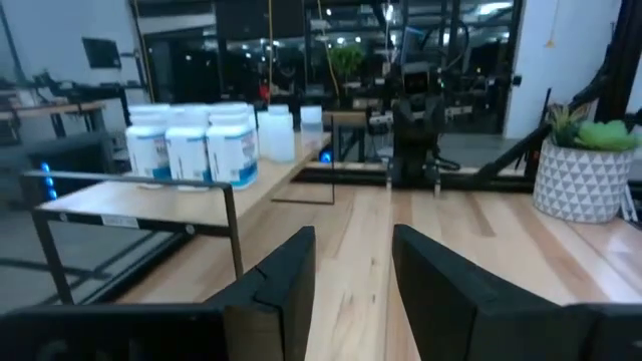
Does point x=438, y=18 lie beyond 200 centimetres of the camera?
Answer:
yes
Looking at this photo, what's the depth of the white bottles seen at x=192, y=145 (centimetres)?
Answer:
30.7
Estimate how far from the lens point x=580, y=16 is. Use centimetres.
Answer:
372.5
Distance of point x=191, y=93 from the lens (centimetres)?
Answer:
423.2
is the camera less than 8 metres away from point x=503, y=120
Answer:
yes
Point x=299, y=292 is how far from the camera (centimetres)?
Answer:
7.3
